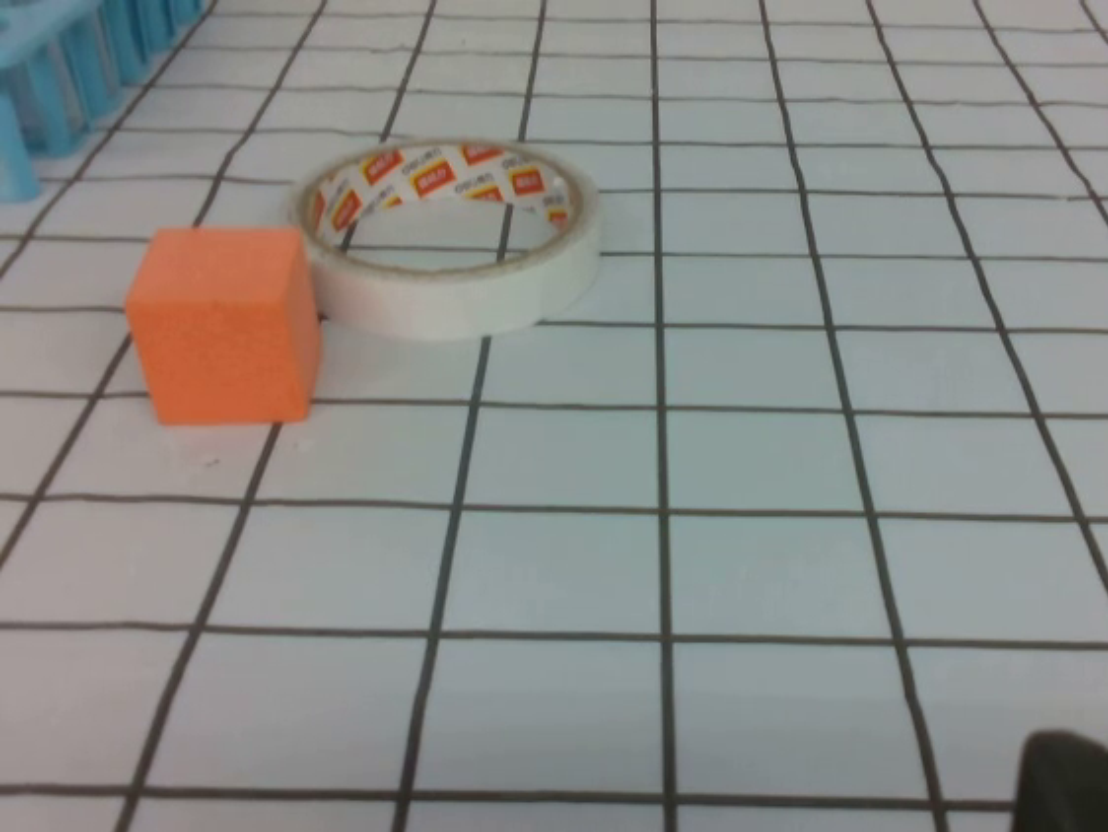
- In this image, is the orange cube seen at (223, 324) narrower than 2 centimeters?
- no
